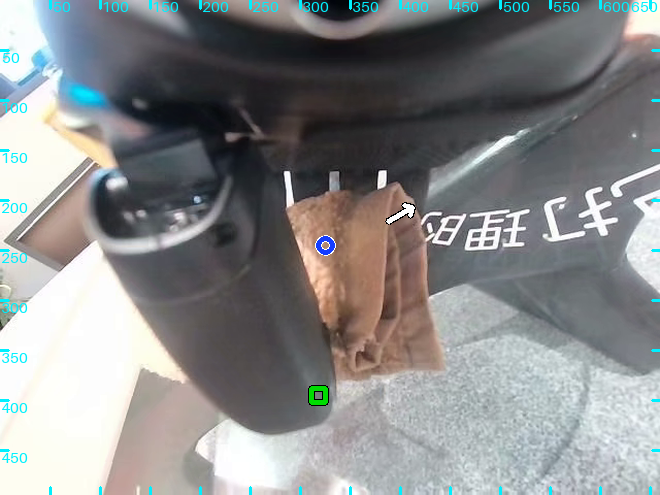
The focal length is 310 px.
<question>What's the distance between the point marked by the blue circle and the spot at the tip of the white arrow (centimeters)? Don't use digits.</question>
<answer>three centimetres</answer>
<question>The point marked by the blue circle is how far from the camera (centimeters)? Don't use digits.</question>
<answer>nine centimetres</answer>
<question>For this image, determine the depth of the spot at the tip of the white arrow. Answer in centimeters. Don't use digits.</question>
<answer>nine centimetres</answer>
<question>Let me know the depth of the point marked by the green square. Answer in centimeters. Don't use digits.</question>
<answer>eight centimetres</answer>
